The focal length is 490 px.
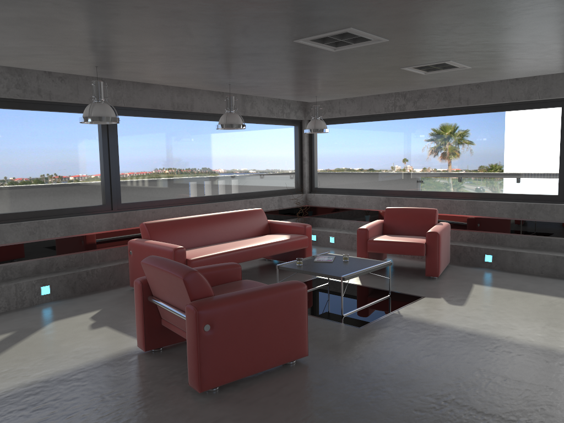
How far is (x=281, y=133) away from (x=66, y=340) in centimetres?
600

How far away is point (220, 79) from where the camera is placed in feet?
19.2

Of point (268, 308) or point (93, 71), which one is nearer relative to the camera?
point (268, 308)

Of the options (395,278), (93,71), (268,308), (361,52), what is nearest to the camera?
(268,308)

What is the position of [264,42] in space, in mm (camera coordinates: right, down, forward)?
(-144, -1403, 4059)

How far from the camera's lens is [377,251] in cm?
692

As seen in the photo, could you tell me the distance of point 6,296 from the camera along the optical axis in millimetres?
5591

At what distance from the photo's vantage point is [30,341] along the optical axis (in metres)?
4.64

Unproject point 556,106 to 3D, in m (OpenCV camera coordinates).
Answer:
(3.91, -1.50, 6.96)

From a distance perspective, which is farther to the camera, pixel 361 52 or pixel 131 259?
pixel 131 259

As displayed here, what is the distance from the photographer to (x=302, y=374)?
382 centimetres

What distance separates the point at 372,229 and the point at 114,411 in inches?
186

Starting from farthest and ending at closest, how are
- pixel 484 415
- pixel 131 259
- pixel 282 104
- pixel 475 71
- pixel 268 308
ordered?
pixel 282 104
pixel 131 259
pixel 475 71
pixel 268 308
pixel 484 415

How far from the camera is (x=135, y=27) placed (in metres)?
3.54

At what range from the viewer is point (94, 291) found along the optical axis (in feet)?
20.9

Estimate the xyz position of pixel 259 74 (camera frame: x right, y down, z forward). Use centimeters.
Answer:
(-26, -156, 554)

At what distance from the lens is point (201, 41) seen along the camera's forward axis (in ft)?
13.1

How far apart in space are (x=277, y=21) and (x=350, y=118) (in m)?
6.02

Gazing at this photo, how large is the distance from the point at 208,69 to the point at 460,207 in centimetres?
477

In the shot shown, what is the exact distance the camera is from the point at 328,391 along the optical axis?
11.6 feet

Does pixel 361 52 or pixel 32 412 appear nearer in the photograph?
pixel 32 412

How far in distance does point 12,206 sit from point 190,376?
12.7 ft

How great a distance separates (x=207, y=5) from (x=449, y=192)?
6.10 m
